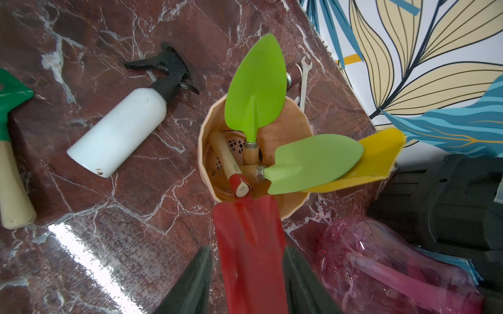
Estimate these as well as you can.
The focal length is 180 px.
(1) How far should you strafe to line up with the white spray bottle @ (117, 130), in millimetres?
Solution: left 154 millimetres
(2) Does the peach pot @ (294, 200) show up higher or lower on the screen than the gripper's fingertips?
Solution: higher
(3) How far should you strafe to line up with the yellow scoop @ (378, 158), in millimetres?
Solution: right 103 millimetres
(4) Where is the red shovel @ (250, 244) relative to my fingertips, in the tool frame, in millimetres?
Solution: right 2 millimetres / down 45 millimetres / forward 41 millimetres
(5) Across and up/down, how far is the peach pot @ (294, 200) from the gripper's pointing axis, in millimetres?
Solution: right 51 millimetres / down 42 millimetres
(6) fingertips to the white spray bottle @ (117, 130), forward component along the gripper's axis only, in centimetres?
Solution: 13.2 centimetres
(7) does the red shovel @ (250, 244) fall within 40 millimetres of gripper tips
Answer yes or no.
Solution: no
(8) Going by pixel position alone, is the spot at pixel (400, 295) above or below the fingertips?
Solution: below
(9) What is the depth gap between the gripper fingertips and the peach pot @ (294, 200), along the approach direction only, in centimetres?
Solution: 9.1 centimetres
